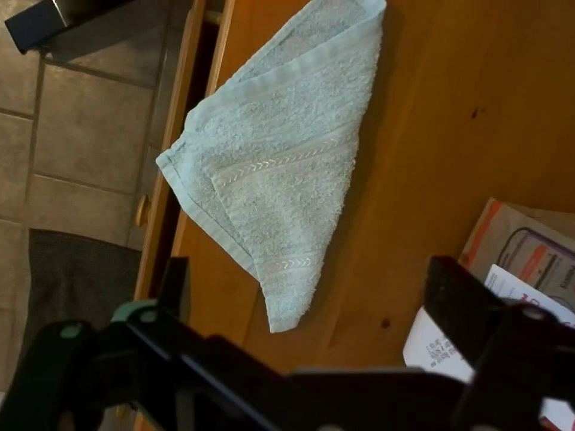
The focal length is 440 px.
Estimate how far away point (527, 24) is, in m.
0.34
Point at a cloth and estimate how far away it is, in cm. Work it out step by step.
Pixel: (257, 163)
Opposite edges: (186, 119), (350, 173)
Size in pixels = √((350 - 186)² + (173 - 119)²) = 173 px
Real size ≈ 14.5 cm
Distance = focal length × real size / size in pixels = 440 × 14.5 / 173 = 36.9 cm
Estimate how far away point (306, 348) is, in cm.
43.3
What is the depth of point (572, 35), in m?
0.35
